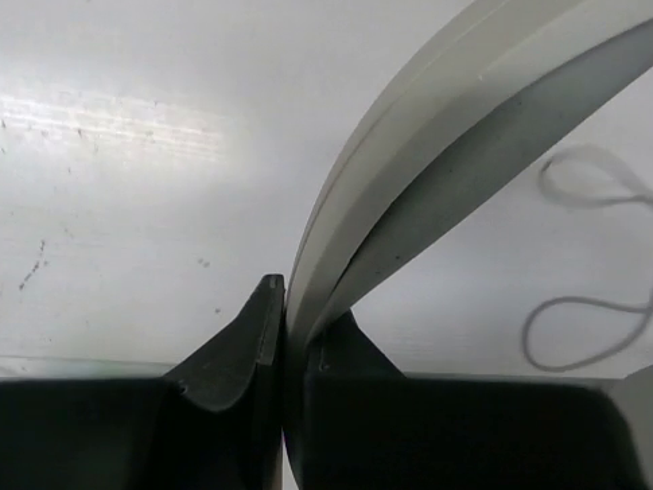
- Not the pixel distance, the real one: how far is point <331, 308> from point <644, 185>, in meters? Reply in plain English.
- The Euclidean distance from point <331, 308> to point <644, 185> measures 0.496 meters.
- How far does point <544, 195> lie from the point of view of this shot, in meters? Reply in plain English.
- The distance between the lens and point <544, 195> is 0.472 meters.
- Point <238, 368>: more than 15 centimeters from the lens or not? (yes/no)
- No
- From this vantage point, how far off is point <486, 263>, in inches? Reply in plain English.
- Point <486, 263> appears at a camera distance of 18.4 inches.
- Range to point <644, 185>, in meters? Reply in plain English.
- From the lens, point <644, 185> is about 0.492 meters away.
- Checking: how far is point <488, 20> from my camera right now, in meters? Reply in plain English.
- The distance between the lens and point <488, 20> is 0.079 meters.
